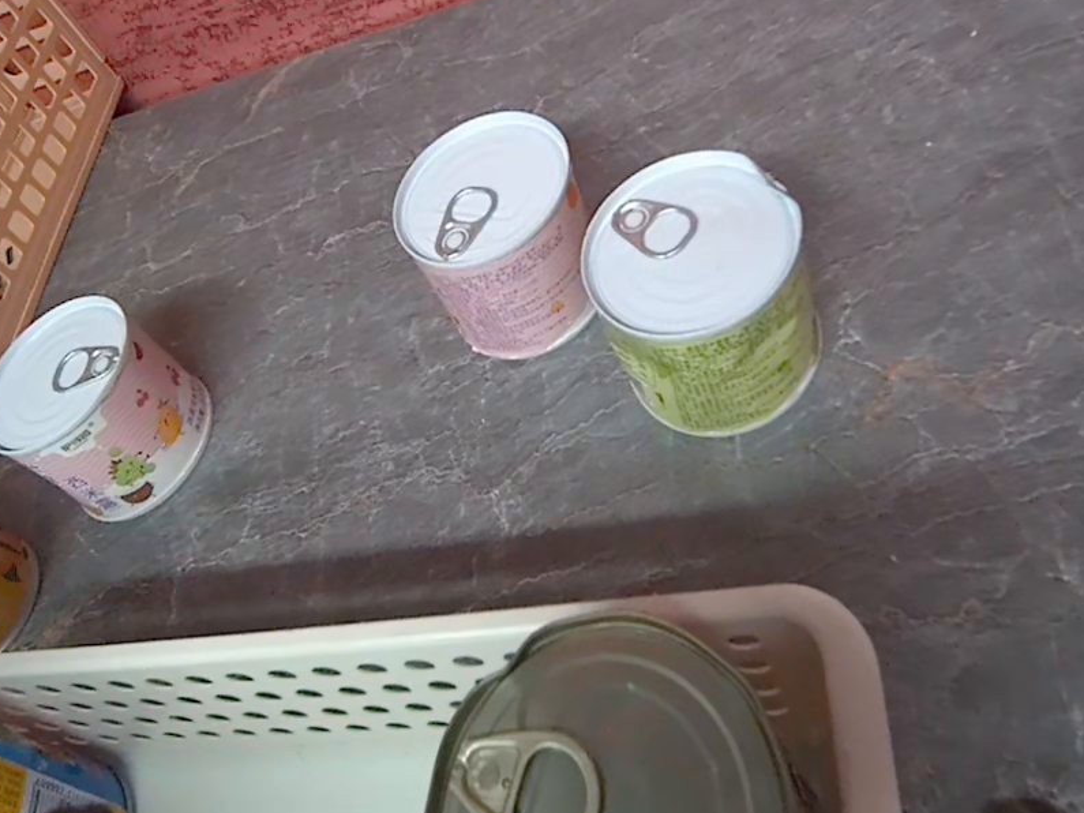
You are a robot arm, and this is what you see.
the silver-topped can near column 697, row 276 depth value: 30 cm
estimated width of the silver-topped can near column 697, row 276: 7 cm
